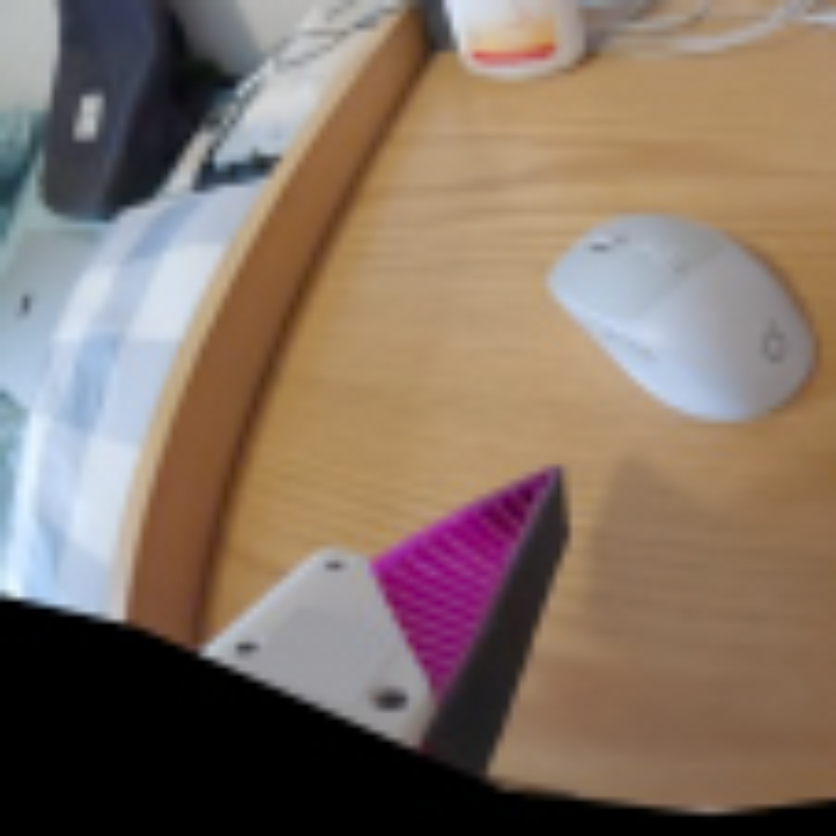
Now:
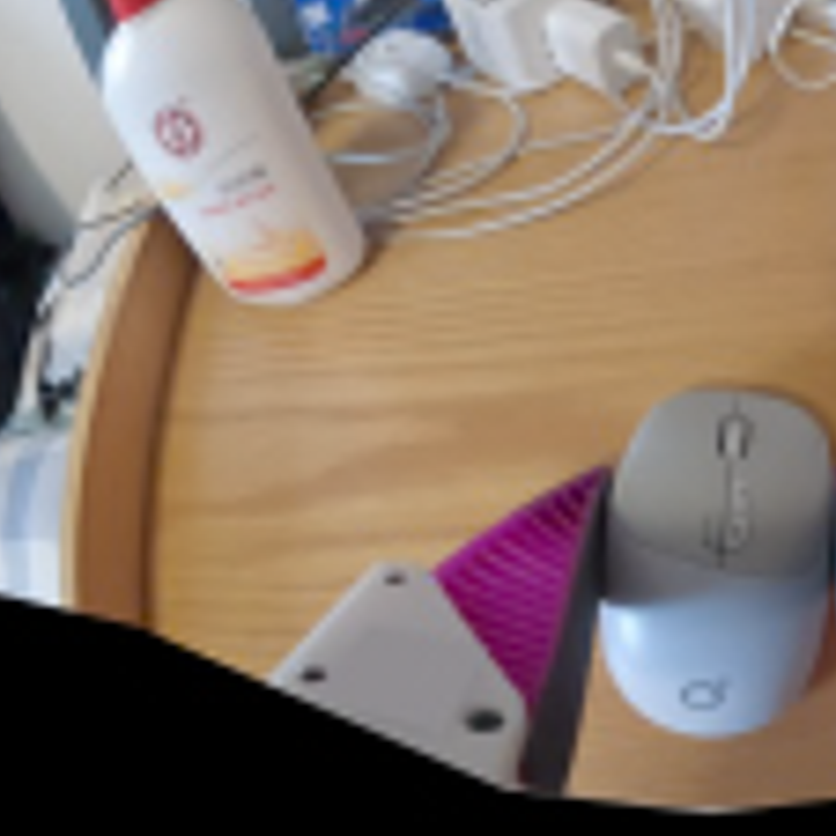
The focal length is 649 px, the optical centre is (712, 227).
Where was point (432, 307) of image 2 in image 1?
[626, 91]
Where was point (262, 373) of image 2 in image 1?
[483, 116]
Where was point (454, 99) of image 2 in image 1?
out of view
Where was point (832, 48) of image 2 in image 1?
out of view
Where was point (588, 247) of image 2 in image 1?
[742, 74]
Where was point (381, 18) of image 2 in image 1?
out of view
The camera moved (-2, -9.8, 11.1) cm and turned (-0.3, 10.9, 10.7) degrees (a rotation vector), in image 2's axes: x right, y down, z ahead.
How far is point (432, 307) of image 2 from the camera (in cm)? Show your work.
Same point in image 1: (626, 91)
Lens distortion: too large to triangulate
Depth by eye ~ 24.9 cm
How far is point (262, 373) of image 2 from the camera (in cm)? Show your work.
Same point in image 1: (483, 116)
Lens distortion: too large to triangulate
Depth by eye ~ 22.4 cm
